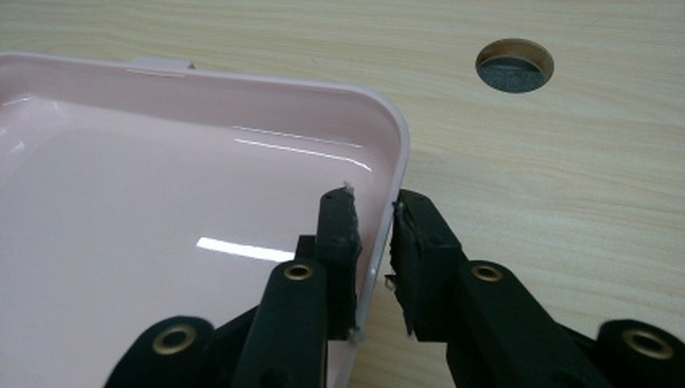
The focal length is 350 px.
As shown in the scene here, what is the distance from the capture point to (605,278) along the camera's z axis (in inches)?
6.82

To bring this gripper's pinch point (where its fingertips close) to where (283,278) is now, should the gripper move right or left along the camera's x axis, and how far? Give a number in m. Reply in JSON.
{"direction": "left", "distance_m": 0.020}

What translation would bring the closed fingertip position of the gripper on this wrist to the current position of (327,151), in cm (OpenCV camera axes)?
(-1.6, -2.8, 6.8)

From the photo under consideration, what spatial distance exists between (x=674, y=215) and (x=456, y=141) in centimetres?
11.6

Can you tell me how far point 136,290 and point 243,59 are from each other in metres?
0.196

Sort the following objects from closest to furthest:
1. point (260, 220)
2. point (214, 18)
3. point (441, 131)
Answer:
point (260, 220) < point (441, 131) < point (214, 18)

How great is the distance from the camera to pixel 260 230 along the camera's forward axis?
0.562 feet

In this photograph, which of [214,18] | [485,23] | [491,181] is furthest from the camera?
[214,18]

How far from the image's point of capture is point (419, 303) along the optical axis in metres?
0.079

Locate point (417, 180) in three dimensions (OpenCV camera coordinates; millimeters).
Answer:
(46, -8, 213)

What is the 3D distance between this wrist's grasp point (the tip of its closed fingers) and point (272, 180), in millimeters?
82

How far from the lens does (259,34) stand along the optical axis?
0.294 m

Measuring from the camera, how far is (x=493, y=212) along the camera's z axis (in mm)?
197

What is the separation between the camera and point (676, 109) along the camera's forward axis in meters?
0.205

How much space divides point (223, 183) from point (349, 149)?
0.069 metres

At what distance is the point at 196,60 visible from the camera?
293 mm

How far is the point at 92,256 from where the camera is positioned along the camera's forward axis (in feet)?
0.587

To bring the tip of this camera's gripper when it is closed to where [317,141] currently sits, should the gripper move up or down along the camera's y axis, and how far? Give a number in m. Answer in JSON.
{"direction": "up", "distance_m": 0.033}

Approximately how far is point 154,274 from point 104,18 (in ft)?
1.014

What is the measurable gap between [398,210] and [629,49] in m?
0.239

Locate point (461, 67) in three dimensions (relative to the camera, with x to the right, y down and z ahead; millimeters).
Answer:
(83, -88, 245)

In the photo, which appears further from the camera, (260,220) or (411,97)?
(411,97)

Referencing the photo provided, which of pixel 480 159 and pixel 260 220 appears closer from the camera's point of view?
pixel 260 220

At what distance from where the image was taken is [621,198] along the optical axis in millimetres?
188

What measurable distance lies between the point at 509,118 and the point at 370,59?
0.108 m

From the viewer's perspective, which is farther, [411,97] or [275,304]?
[411,97]

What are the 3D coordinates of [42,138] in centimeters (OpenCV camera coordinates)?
(-18.7, -3.5, 21.8)
